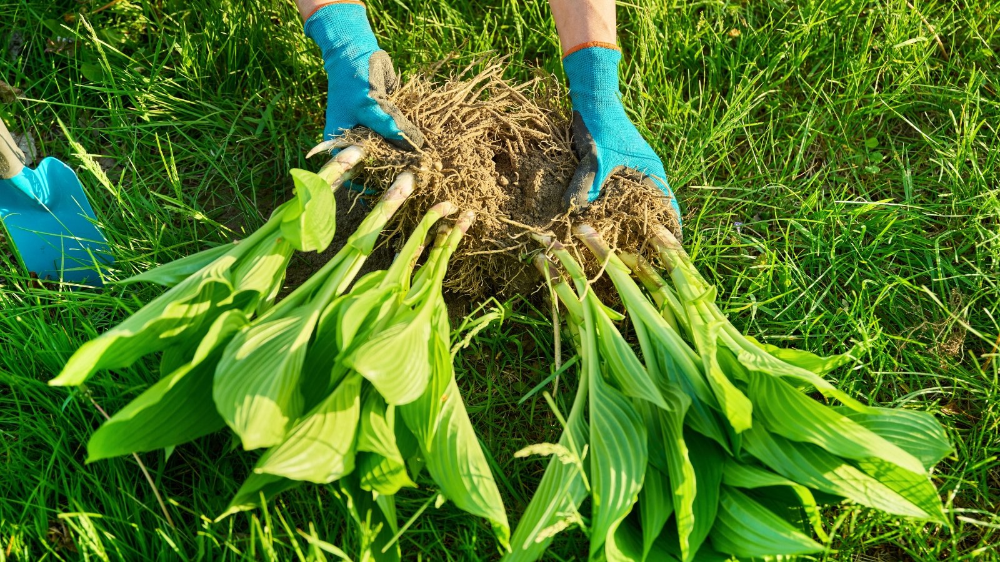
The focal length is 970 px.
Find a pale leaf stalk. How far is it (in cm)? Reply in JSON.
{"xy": [352, 248], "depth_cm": 91.6}
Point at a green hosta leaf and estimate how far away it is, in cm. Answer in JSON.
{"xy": [554, 489], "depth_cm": 82.2}
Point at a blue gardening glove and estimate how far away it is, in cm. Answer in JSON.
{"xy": [605, 130], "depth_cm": 106.7}
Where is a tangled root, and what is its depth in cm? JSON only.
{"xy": [499, 176], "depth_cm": 104.4}
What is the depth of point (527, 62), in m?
1.276
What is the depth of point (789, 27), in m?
1.262
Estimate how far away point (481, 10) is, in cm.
129.2
